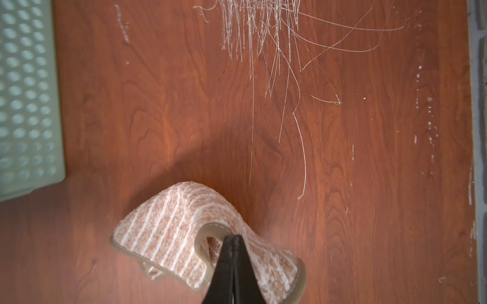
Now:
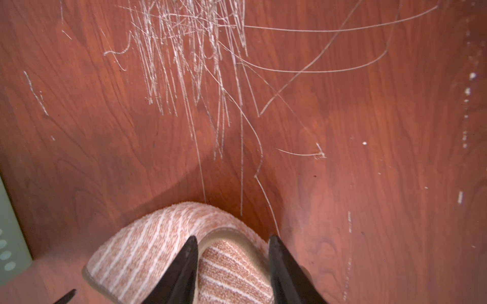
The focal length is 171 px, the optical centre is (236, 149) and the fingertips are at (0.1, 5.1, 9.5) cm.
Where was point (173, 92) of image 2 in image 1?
[242, 44]
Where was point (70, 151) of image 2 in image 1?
[141, 75]
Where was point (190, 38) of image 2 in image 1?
[261, 11]
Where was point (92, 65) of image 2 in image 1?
[181, 13]
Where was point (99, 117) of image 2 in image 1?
[176, 52]
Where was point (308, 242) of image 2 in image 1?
[325, 166]
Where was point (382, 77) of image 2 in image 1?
[375, 60]
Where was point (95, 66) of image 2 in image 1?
[183, 14]
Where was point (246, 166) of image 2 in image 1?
[288, 105]
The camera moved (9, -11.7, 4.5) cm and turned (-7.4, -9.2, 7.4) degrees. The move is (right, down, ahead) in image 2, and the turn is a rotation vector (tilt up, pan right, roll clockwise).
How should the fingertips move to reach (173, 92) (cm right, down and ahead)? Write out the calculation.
In image 1: (242, 44)
Lens distortion: small, but non-square pixels can throw off triangulation
Estimated depth ≈ 17.4 cm
Right of the camera ≈ -6.4 cm
Down from the camera ≈ -5.4 cm
From the fingertips = (right, down, depth) − fingertips = (-6.4, -5.4, 17.4) − (0.1, 5.1, 9.5) = (-6.5, -10.5, 7.9) cm
Is that point where the fingertips would close? no
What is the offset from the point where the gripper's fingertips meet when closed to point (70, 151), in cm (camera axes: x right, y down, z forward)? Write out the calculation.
In image 1: (141, 75)
Lens distortion: small
With the camera's turn undone = (141, 75) rotated by (7.4, 9.2, -7.4) degrees = (160, 66)
Shift in x = 160 − 70 = 90 px
Pixels from centre = 160 − 236 = -76 px
Depth = (focal length × move right − pixels from centre × move ahead) ÷ shift = (171 × 9 − (-76) × 4.5) ÷ 90 = (1539 − (-342)) ÷ 90 = 1881 ÷ 90 = 20.9 cm
Right of the camera = (x − centre x) × depth ÷ focal length = (70 − 236) × 20.9 ÷ 171 = -20.3 cm
Down from the camera = (y − centre y) × depth ÷ focal length = (151 − 149) × 20.9 ÷ 171 = 0.2 cm
From the fingertips = (right, down, depth) − fingertips = (-20.3, 0.2, 20.9) − (0.1, 5.1, 9.5) = (-20.4, -4.9, 11.4) cm
Is that point where the fingertips would close? no
